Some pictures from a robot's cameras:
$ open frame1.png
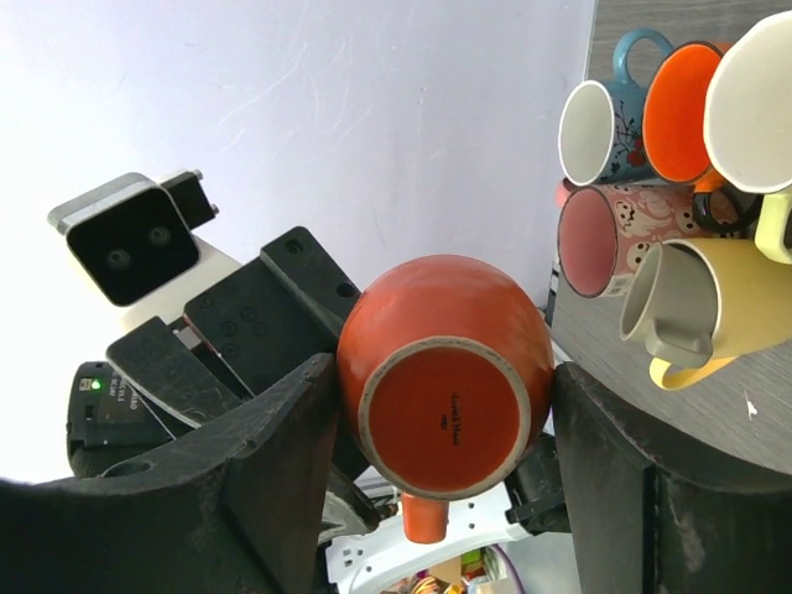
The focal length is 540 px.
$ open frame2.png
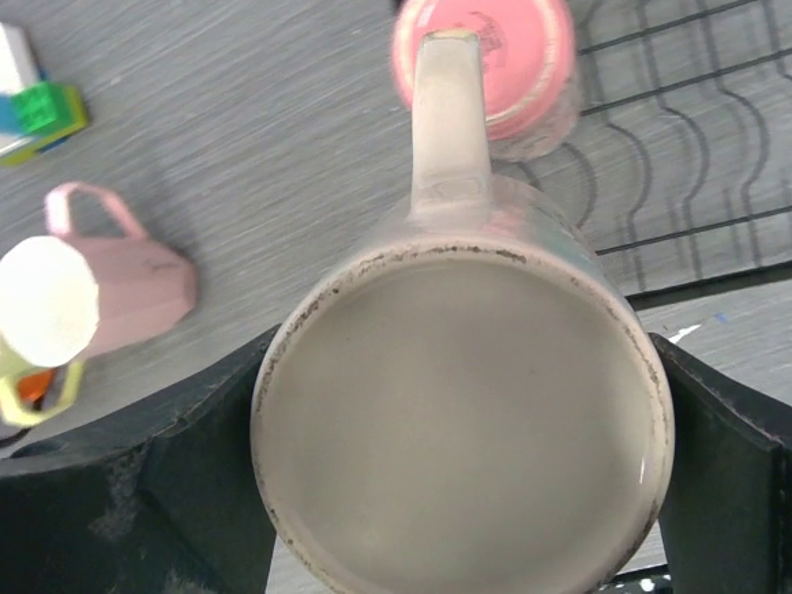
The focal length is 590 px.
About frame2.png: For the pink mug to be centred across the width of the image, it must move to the right.
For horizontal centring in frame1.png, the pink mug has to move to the left.
